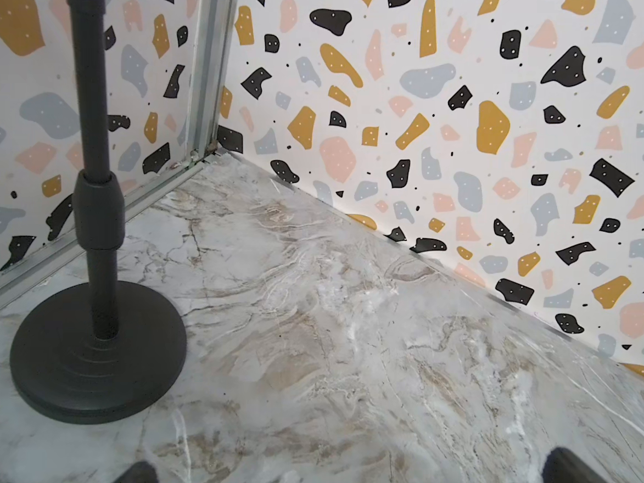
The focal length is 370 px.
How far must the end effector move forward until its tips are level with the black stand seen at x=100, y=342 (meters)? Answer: about 0.158 meters
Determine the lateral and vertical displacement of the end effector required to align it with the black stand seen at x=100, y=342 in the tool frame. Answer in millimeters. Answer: left 175 millimeters; down 82 millimeters
